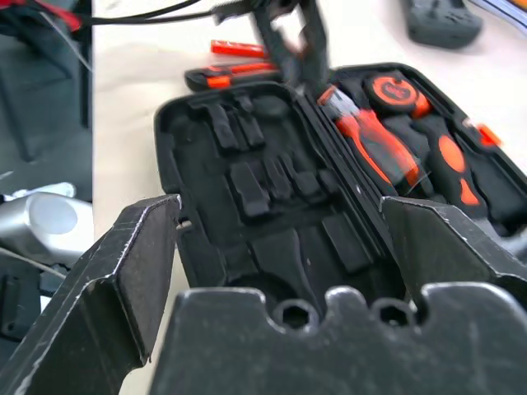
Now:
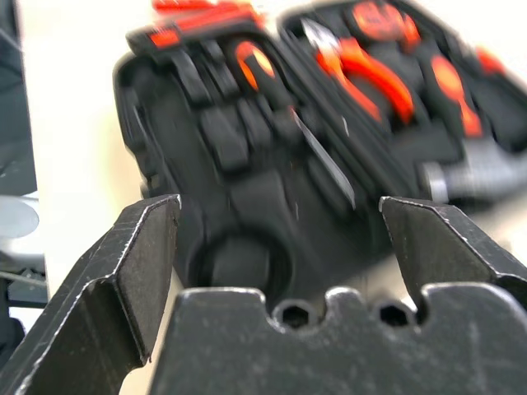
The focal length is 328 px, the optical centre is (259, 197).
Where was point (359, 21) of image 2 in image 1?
[377, 92]
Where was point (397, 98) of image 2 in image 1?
[404, 167]
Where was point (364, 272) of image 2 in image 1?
hidden
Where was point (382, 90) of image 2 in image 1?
[392, 158]
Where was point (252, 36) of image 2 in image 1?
[281, 95]
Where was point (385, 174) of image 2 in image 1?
[390, 240]
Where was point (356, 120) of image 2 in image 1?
[366, 187]
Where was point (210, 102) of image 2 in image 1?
[238, 153]
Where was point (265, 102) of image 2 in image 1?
[288, 159]
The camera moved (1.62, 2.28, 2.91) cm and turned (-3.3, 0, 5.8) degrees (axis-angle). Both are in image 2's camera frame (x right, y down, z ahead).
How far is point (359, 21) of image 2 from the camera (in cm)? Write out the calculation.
Match in image 1: (377, 92)
Lens distortion: small
With the camera's turn undone = (377, 92) rotated by (3.3, 0, -5.8) degrees = (367, 59)
Disparity in y = 59 − 21 = 38 px
Pixels from centre = 59 − 197 = -138 px
Depth = (focal length × move down − pixels from centre × move ahead) / disparity = (328 × 2.28 − (-138) × 2.91) / 38 = (747.84 − (-401.58)) / 38 = 1149.42 / 38 = 30.2 cm
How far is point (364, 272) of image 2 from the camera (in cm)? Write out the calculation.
Match in image 1: hidden, so can't triangulate
Estimated depth ≈ 17.9 cm
